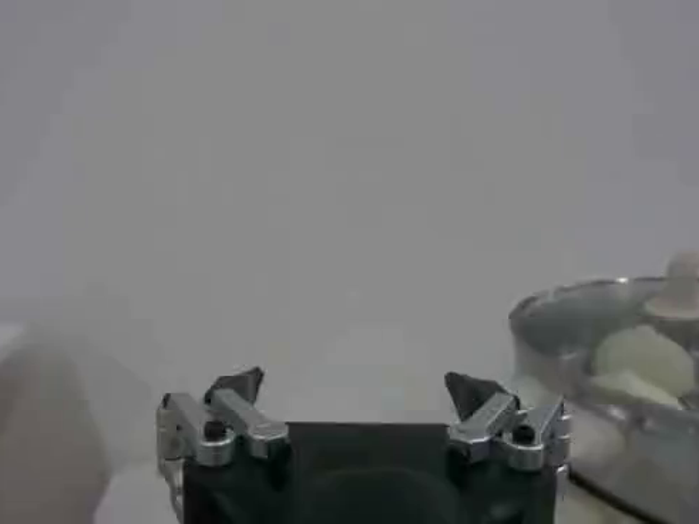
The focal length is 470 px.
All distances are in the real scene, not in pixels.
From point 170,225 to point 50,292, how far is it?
0.166 m

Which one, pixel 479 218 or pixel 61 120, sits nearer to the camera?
pixel 61 120

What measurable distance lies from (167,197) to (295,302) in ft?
0.656

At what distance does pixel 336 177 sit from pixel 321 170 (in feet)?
0.068

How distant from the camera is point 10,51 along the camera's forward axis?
48.7cm

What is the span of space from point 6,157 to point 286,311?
14.30 inches

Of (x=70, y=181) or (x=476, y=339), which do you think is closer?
(x=70, y=181)

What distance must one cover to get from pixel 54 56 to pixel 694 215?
32.38 inches

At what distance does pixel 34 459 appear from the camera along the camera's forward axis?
0.588 m

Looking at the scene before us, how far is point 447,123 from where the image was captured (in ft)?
1.896

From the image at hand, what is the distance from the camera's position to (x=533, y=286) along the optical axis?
639 mm

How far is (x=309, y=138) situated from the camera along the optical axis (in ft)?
1.824

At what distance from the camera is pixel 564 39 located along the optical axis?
22.79 inches

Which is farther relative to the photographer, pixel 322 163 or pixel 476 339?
pixel 476 339

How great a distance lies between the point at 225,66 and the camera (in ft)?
1.720

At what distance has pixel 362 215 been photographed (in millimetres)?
584

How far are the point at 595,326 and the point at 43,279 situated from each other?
23.92 inches

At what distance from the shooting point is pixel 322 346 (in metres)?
0.612

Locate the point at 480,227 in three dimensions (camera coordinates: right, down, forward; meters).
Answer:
(0.168, -0.045, 0.609)

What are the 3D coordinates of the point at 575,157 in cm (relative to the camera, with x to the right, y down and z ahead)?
(29.1, -13.5, 61.2)

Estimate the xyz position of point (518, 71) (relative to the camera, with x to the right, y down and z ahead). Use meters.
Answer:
(0.207, -0.232, 0.579)
